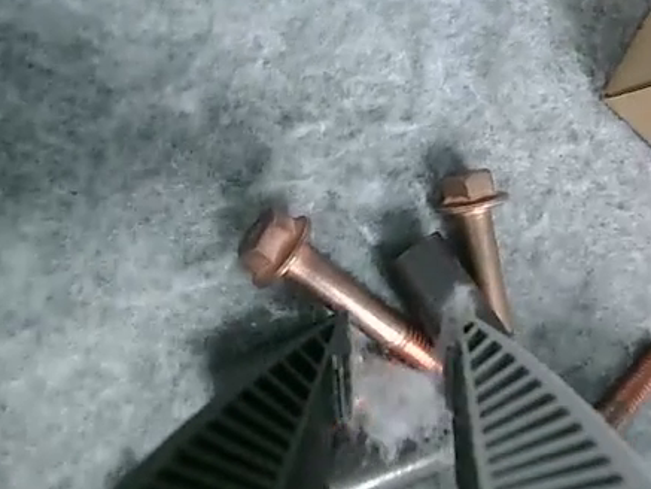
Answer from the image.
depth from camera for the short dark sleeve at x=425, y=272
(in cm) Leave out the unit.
17
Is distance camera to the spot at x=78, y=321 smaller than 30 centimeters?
yes
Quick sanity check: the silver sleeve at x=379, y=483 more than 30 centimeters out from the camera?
no
